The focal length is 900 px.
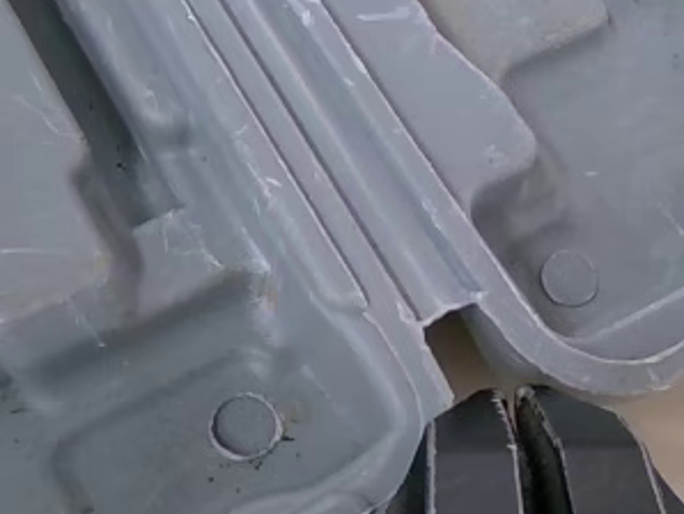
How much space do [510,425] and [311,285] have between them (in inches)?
1.32

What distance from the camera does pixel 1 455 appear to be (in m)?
0.116

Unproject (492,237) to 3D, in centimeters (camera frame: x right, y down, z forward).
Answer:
(2.0, -0.3, 12.2)

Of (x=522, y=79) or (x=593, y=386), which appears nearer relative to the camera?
(x=593, y=386)

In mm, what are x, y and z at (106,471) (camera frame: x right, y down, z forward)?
(-30, 27, 116)

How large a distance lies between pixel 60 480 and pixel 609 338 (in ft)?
0.234

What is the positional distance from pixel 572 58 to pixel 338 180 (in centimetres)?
4.9

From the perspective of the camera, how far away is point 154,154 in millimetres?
124

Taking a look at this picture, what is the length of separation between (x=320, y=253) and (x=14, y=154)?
0.040m

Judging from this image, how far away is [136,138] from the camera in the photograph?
0.414ft

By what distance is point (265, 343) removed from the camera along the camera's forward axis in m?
0.116

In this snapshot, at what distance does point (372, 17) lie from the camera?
12.7 cm

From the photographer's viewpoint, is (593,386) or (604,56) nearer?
(593,386)

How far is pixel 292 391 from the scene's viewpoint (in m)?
0.119

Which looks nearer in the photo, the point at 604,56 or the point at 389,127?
the point at 389,127

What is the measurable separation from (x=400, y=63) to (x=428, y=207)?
0.025m

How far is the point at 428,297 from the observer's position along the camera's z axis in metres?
0.105

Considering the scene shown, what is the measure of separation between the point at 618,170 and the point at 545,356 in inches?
1.63

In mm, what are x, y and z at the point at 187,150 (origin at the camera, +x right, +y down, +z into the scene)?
(-20, -14, 122)

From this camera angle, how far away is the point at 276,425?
4.35 inches

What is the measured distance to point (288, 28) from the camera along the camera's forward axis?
12.2 centimetres
